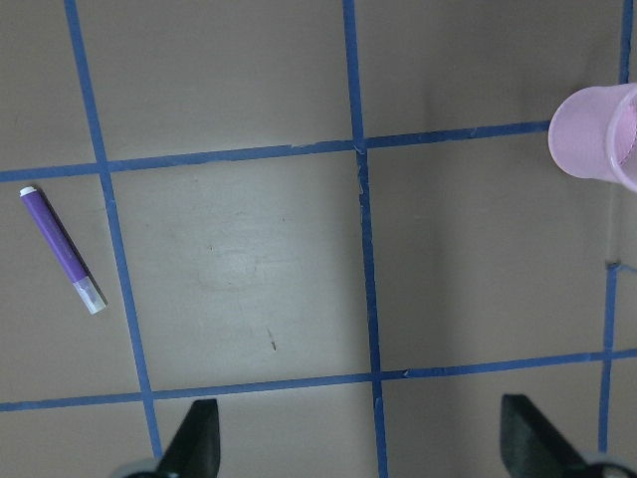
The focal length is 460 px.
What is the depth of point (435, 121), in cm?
42.3
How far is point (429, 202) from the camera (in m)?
0.441
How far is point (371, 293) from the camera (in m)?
0.462
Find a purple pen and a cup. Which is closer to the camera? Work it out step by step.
Purple pen: at (41, 213), depth ~ 43.0 cm
Cup: at (593, 124), depth ~ 35.4 cm
Compare the depths: 35.4 < 43.0
Answer: cup
